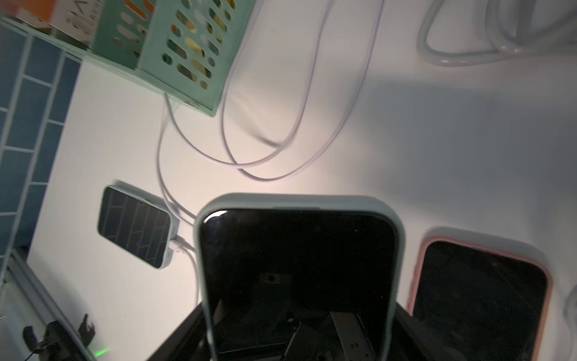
Of the point at (358, 150) and the point at (164, 291), the more remote from the camera is the point at (164, 291).
The distance between the lens and the point at (102, 216) is 30.5 centimeters.
The camera's distance to the point at (162, 279) comes out to 26.9 centimeters.
From where the picture was taken, the point at (406, 97) is about 18.1 centimeters away.
